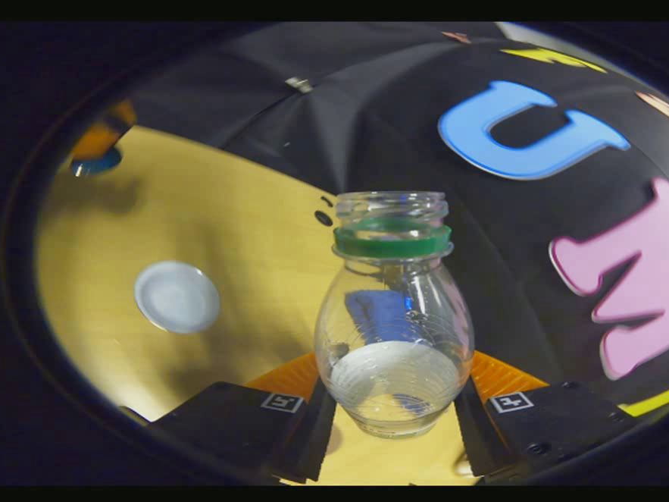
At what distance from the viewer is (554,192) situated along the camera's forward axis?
0.251 m

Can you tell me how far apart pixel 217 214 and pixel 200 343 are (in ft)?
0.627

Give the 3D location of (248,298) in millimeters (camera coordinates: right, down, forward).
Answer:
(-99, 58, 258)

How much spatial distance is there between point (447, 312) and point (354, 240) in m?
0.045

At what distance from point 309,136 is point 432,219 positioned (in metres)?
0.542

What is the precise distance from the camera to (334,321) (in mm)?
89

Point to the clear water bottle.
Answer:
(394, 322)

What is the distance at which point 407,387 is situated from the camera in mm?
76

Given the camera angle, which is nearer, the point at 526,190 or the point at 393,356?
the point at 393,356

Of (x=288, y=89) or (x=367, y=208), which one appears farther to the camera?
(x=288, y=89)

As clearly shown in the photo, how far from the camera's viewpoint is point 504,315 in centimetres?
31.7

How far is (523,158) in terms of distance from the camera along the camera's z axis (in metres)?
0.282

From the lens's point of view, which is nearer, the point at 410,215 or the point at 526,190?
the point at 410,215

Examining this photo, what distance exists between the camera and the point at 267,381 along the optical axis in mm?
98

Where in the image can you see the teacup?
(176, 296)

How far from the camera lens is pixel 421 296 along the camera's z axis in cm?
7.7

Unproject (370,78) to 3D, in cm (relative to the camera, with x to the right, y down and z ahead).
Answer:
(5.1, -50.1, 46.7)

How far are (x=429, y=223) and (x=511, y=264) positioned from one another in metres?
0.351

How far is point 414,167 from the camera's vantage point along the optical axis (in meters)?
0.464
